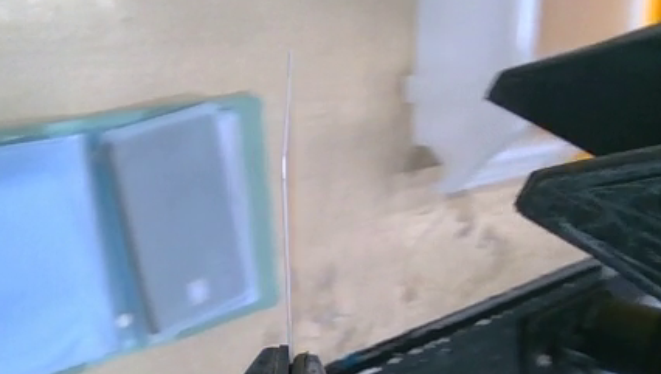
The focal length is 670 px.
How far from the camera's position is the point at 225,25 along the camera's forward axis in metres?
0.303

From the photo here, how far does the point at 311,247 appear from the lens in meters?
0.354

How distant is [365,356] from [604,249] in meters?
0.237

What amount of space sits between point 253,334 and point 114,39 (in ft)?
0.513

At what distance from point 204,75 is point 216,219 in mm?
65

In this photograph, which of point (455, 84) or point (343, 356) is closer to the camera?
point (455, 84)

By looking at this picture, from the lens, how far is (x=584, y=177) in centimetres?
17.5

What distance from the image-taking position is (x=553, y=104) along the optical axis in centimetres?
26.2

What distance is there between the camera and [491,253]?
1.532 feet

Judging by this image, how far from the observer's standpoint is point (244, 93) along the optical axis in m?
0.314

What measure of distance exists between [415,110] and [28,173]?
214mm

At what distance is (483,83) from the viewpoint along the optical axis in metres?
0.343

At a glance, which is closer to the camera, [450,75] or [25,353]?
[25,353]

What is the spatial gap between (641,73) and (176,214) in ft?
0.646

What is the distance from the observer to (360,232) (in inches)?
14.82

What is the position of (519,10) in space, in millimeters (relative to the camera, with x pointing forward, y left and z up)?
(322, -89, 82)

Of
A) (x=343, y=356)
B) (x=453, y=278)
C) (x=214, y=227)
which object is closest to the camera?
(x=214, y=227)

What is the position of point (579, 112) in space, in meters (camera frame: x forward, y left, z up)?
(0.261, -0.096, 0.028)

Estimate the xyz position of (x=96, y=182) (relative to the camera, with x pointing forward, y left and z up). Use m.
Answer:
(0.270, 0.095, 0.001)

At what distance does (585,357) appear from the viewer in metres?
0.534

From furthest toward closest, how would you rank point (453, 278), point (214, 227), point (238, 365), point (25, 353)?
point (453, 278)
point (238, 365)
point (214, 227)
point (25, 353)

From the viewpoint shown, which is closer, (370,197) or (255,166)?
(255,166)

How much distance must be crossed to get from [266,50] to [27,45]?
108 millimetres
